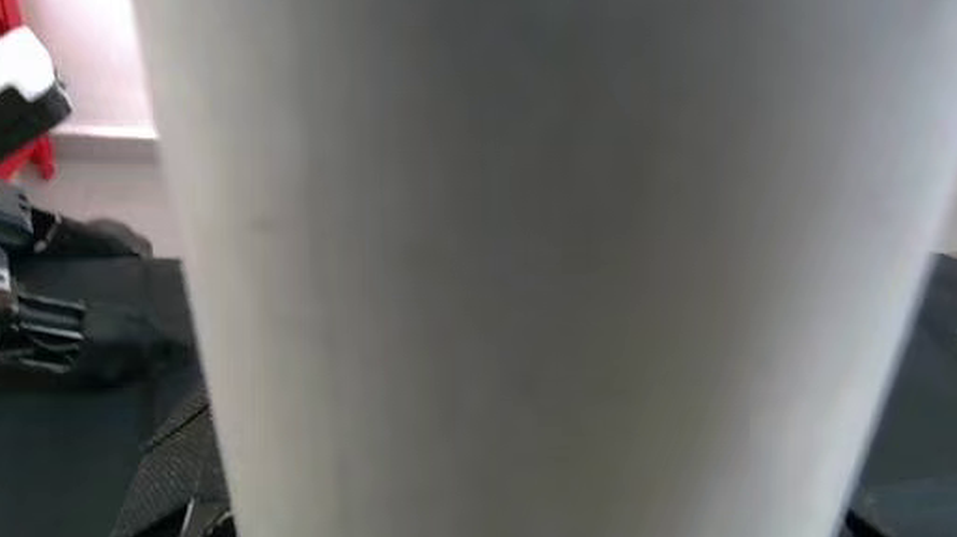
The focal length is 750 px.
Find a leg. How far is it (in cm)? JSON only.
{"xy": [541, 174], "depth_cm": 4.4}
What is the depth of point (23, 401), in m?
0.26
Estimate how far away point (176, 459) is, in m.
0.07
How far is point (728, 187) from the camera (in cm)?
4.4
